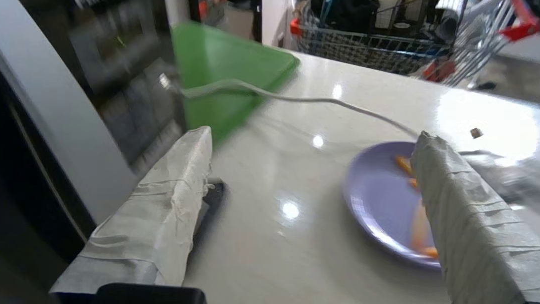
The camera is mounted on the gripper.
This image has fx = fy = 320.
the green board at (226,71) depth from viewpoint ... 57.5cm.
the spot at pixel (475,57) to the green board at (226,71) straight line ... 77.3cm.
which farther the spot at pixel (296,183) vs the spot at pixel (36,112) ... The spot at pixel (296,183).
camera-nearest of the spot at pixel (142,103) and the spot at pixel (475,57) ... The spot at pixel (142,103).
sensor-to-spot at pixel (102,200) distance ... 15.6cm.
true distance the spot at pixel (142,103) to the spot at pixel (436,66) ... 99.8cm.
